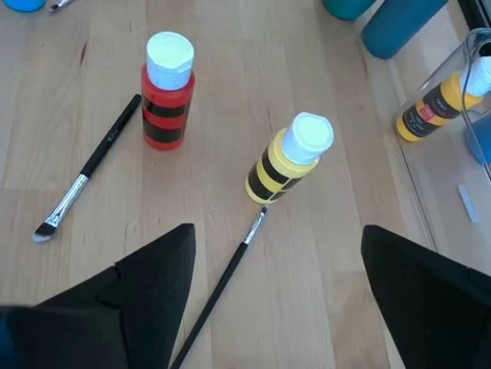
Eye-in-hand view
Suppose the picture is mirrored top-to-bottom. Is the red striped bottle at 168,92 then to the right or left of the yellow striped bottle at 287,154?
A: left B: right
Answer: A: left
Which of the yellow striped bottle at 287,154 or the red striped bottle at 168,92 could be slid right, as the camera sees it, without getting any closer to the other?
A: the yellow striped bottle B: the red striped bottle
Answer: A: the yellow striped bottle
Ranked by vertical place in the image, with rank 1 nearest the top edge, which of the thin paintbrush or the yellow striped bottle at 287,154 has the lower-numbered rank?
A: the yellow striped bottle B: the thin paintbrush
Answer: A: the yellow striped bottle
